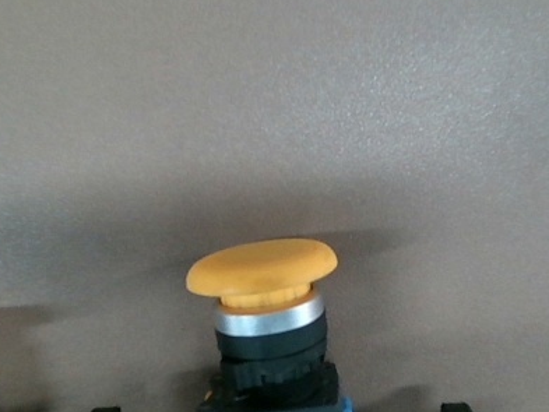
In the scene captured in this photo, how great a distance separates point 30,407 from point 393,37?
6.08 inches

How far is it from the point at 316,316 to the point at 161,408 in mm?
62

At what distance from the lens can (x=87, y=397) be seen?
0.546ft

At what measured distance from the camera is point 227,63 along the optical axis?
0.156m

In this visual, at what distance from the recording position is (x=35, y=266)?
0.164 metres

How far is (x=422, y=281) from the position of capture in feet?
0.515

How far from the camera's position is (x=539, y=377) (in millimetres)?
156

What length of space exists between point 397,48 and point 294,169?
46mm

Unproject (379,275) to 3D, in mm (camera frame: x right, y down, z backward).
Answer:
(31, 21, -158)

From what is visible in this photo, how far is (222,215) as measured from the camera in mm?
160

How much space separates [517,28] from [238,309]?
4.35 inches

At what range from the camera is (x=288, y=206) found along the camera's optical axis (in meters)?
0.158

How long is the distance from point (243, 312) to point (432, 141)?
0.072 meters

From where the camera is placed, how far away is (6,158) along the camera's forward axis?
0.534 feet

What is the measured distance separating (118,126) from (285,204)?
53 millimetres

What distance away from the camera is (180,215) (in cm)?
16.1

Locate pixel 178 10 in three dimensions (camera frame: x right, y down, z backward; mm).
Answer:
(-27, -55, -156)

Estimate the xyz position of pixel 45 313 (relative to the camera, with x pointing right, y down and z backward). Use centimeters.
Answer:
(-6.8, 3.2, -16.5)
